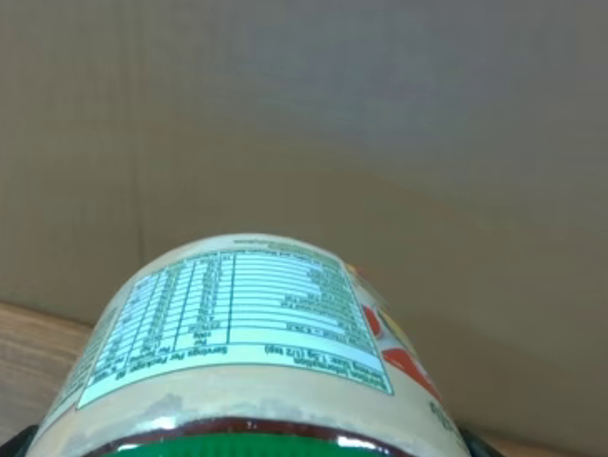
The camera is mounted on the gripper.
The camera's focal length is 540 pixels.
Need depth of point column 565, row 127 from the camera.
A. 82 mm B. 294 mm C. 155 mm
C.
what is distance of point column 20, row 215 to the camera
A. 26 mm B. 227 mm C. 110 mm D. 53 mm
B.
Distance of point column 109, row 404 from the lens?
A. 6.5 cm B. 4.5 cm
A.
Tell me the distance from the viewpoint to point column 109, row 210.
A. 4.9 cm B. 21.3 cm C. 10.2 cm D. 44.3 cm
B.
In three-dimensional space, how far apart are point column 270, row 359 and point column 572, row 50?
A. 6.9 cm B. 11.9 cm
B.
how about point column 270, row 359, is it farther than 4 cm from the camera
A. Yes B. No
A.
